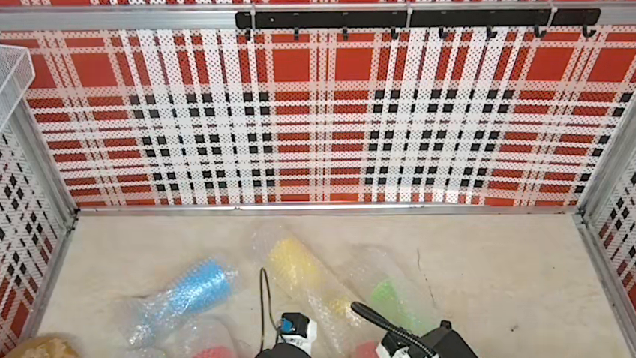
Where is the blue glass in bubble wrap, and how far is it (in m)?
(206, 281), 1.010 m
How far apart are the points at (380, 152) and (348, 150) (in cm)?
7.0
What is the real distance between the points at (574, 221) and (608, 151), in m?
0.162
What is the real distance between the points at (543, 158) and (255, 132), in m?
0.624
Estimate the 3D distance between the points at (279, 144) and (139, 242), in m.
0.366
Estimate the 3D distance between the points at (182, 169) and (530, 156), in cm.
75.9
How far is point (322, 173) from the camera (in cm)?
124.4
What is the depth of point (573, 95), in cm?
106.1
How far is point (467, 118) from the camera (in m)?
1.115
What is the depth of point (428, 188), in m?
1.272
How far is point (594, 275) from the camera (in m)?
1.126
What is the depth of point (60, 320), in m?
1.071
